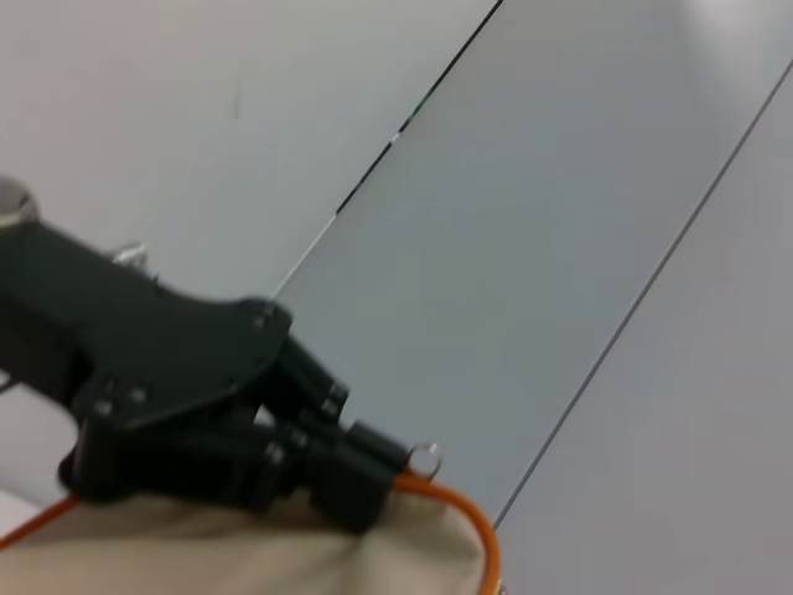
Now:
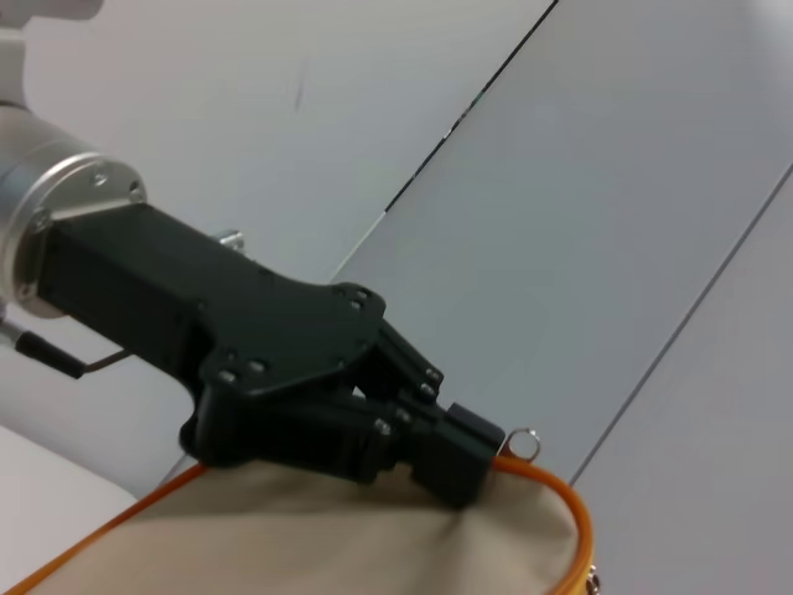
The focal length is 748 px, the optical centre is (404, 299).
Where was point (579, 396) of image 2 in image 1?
[526, 397]
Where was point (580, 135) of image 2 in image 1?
[526, 135]
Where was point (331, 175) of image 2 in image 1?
[278, 179]
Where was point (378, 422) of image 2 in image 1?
[269, 449]
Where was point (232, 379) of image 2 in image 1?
[108, 411]
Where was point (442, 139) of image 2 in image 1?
[389, 143]
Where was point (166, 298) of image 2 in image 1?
[47, 322]
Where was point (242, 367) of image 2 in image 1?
[121, 397]
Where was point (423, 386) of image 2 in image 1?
[324, 405]
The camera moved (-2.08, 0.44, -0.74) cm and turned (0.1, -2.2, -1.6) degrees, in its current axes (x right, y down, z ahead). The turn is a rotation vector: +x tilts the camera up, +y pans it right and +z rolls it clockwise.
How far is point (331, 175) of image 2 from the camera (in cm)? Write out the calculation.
Match in image 1: (278, 179)
Lens distortion: small
Without the rotation = (278, 179) rotated by (-0.1, 2.2, 1.6) degrees = (311, 178)
Parallax in x = 311 - 331 = -20 px
Pixels from centre = 311 - 404 = -93 px
Depth = (focal length * move right - pixels from centre * move ahead) / parallax = (748 * (-2.08) - (-93) * (-0.74)) / (-20) = (-1555.84 - 68.82) / (-20) = -1624.66 / (-20) = 81.2 cm
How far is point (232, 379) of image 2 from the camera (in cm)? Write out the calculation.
Match in image 1: (108, 411)
Lens distortion: small
Without the rotation = (108, 411) rotated by (-0.1, 2.2, 1.6) degrees = (138, 403)
Parallax in x = 138 - 232 = -94 px
Pixels from centre = 138 - 404 = -266 px
Depth = (focal length * move right - pixels from centre * move ahead) / parallax = (748 * (-2.08) - (-266) * (-0.74)) / (-94) = (-1555.84 - 196.84) / (-94) = -1752.68 / (-94) = 18.6 cm
